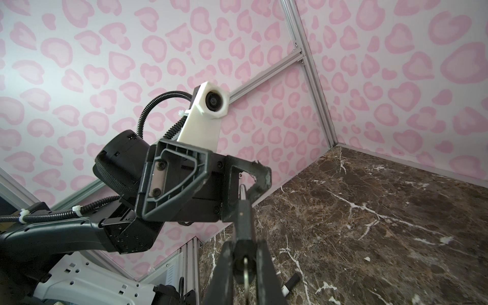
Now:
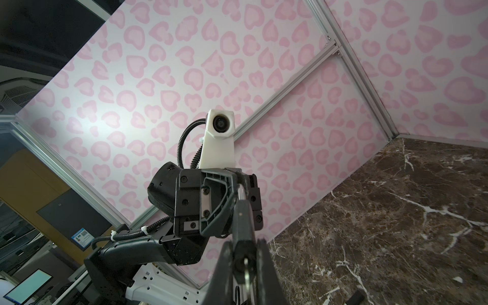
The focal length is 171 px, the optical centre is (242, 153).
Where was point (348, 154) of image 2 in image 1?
[298, 155]
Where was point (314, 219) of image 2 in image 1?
[264, 211]
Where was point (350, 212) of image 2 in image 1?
[295, 205]
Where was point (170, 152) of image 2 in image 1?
[115, 128]
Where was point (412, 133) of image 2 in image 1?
[348, 144]
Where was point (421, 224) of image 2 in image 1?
[347, 216]
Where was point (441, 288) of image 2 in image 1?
[356, 266]
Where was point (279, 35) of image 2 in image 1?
[253, 28]
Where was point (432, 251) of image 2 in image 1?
[352, 238]
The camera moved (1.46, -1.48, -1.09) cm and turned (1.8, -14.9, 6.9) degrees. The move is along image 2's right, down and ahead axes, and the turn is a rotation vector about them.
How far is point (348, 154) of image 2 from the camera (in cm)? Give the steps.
Match in image 1: (298, 155)
Lens distortion: small
With the camera's turn undone = (298, 155) rotated by (-1.8, 14.9, -6.9) degrees = (353, 150)
Shift in x = 353 - 348 = 5 px, too small to triangulate
Depth ≈ 70.3 cm
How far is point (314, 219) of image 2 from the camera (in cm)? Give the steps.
Match in image 1: (264, 211)
Lens distortion: small
With the camera's turn undone = (264, 211) rotated by (-1.8, 14.9, -6.9) degrees = (320, 216)
Shift in x = 320 - 314 = 6 px, too small to triangulate
Depth ≈ 60.6 cm
